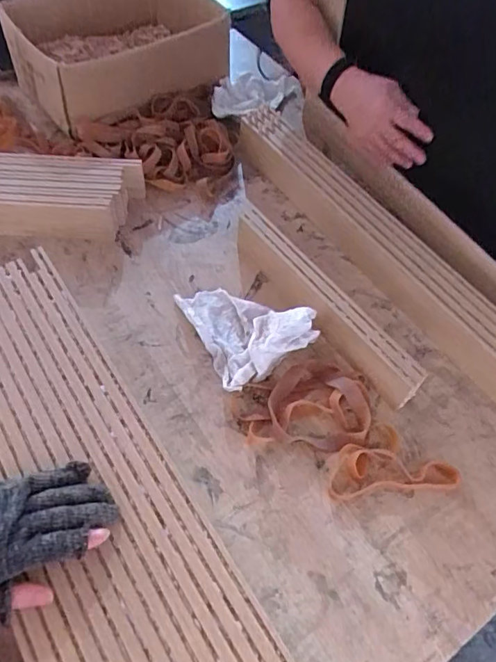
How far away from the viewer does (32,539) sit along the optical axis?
1.424 ft

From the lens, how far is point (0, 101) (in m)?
0.923

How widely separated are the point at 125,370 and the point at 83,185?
1.046 ft

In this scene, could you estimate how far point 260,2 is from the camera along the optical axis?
3.910ft

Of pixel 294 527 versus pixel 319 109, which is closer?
pixel 294 527

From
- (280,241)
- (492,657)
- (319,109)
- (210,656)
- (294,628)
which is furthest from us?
(492,657)

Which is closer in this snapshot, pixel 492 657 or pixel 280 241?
pixel 280 241

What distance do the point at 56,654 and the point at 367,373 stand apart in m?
0.454

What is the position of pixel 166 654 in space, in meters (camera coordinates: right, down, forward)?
(-0.069, 0.275, 0.425)

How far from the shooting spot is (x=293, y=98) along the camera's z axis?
1.019 metres

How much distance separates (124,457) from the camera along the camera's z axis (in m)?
0.520

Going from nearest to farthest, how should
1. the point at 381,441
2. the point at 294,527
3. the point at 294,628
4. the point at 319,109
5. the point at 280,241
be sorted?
the point at 294,628
the point at 294,527
the point at 381,441
the point at 280,241
the point at 319,109

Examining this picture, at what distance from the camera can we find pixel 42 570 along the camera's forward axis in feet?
1.445

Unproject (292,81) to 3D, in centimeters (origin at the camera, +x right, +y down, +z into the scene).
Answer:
(9.0, -51.2, 102.4)

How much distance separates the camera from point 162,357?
0.665 m

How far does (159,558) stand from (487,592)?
345 millimetres

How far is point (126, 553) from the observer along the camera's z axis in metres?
0.468

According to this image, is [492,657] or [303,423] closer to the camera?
[303,423]

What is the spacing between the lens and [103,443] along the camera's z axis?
1.733 feet

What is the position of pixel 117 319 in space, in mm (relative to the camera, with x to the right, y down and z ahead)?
(-181, -16, 695)

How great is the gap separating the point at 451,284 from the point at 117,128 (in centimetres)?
61.3

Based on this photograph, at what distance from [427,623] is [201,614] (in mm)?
237

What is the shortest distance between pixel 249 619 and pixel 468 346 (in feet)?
1.388
